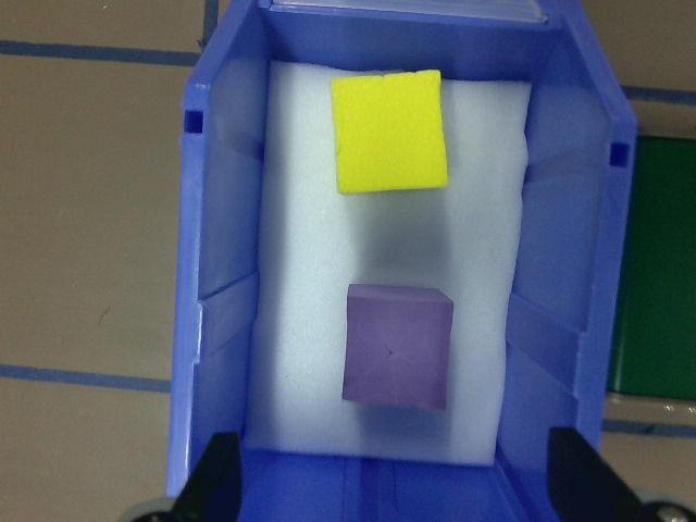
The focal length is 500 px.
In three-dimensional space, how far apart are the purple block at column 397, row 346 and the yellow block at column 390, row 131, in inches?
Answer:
4.6 in
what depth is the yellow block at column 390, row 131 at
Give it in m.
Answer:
0.266 m
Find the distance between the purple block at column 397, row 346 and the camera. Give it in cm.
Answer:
27.5 cm
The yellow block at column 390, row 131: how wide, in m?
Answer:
0.056 m
